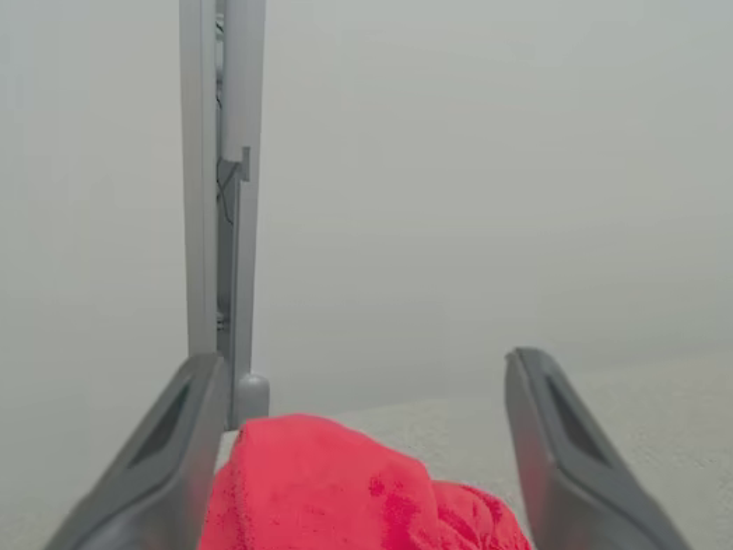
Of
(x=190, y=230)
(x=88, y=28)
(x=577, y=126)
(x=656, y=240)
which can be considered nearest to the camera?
(x=88, y=28)

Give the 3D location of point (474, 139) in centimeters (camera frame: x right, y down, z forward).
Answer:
(12.1, -15.2, 76.8)

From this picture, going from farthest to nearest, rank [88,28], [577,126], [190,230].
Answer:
[577,126] > [190,230] > [88,28]

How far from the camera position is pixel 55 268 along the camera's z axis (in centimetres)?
63.4

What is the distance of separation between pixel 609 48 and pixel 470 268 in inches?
11.83

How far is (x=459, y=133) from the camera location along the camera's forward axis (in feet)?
2.478

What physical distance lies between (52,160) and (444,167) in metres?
0.404

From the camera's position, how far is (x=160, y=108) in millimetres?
609

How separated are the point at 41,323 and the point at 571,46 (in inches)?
24.69

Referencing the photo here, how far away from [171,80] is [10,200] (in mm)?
175

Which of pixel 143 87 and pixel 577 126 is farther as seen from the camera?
pixel 577 126

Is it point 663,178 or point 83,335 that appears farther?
point 663,178

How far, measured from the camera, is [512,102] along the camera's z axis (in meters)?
0.763

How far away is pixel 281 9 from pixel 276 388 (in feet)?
1.422

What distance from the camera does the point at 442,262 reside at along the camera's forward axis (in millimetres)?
835

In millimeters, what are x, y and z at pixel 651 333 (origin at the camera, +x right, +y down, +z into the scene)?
(440, 91, 1070)

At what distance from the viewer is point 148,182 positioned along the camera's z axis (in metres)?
0.636

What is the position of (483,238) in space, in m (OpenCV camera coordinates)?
(0.143, -0.044, 0.843)

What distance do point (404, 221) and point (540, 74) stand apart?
22.2cm

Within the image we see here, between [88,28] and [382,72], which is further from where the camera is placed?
[382,72]

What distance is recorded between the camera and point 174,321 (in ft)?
2.346

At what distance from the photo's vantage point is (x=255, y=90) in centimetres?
63.9

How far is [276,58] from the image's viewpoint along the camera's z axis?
2.082 ft
